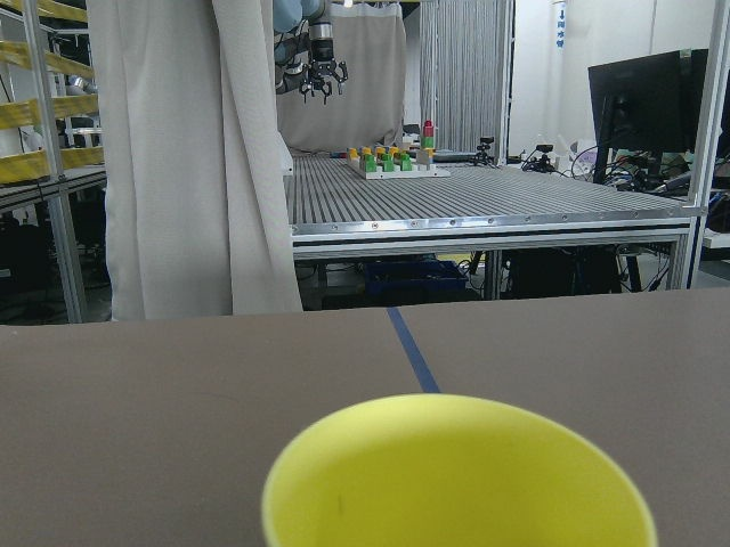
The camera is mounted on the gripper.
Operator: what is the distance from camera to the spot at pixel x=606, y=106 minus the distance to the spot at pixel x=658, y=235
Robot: Looks like 0.830m.
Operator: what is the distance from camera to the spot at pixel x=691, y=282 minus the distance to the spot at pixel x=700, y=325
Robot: Looks like 0.775m.
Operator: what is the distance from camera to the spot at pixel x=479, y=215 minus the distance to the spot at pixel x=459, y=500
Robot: Looks like 0.944m.
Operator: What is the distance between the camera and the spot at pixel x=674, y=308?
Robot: About 0.465m from the camera.
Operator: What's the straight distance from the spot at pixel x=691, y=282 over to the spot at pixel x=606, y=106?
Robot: approx 1.027m
